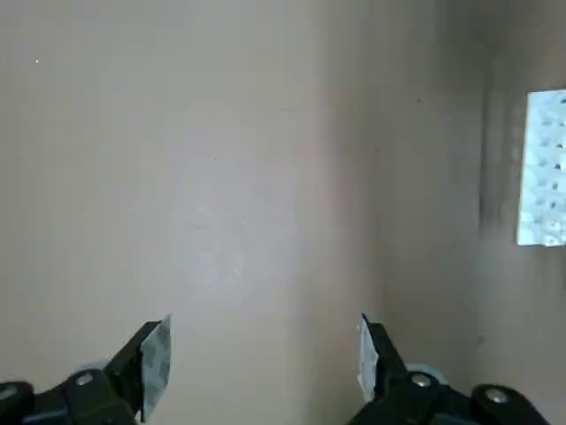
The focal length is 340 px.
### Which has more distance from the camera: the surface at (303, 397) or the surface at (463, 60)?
surface at (303, 397)

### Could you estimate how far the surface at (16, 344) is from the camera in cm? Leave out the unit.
58.3

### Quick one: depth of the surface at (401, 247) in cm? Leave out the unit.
52.5

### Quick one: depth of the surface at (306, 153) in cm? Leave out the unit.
49.7

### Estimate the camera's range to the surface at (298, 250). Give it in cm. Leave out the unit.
53.0

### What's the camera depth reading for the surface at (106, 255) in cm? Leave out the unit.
54.1

